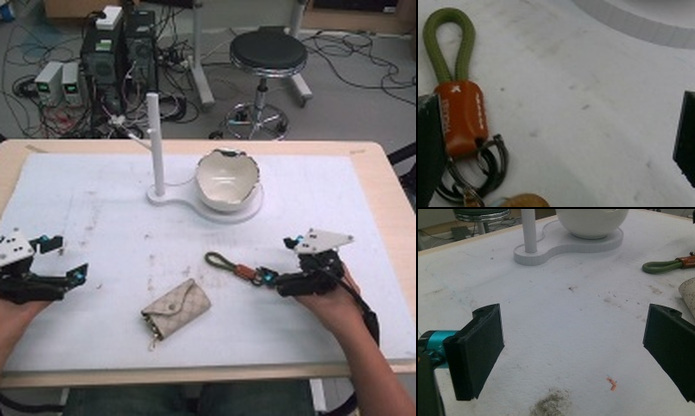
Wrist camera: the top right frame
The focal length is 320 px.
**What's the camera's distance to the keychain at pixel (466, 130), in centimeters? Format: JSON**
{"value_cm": 13.5}

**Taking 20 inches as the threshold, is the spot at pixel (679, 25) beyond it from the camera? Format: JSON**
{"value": false}

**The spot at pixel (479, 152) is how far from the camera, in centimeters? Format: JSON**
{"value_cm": 13.7}

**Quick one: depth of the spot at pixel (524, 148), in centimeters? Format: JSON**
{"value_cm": 14.8}

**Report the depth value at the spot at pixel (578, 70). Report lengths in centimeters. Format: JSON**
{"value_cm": 18.7}

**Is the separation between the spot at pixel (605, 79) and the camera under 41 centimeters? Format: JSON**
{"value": true}

